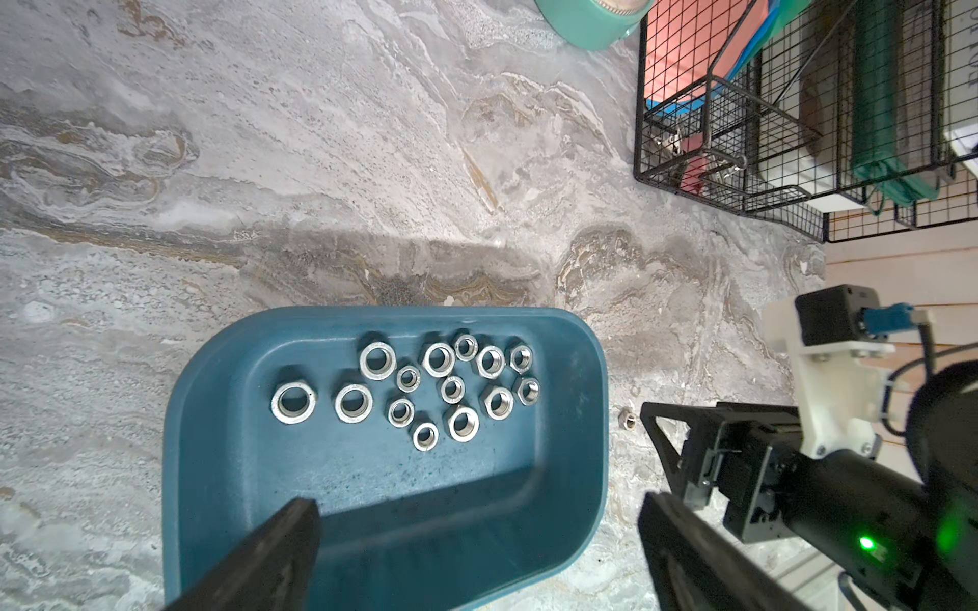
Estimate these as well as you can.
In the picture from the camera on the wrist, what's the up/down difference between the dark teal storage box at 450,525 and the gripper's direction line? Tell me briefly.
The dark teal storage box is 15.6 cm down.
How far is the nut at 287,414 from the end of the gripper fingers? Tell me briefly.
Roughly 15.9 cm.
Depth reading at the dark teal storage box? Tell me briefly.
Looks like 25.1 cm.
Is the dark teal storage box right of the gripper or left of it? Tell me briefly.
From what I can see, left.
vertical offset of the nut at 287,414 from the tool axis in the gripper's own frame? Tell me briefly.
Shift 5.6 cm down.
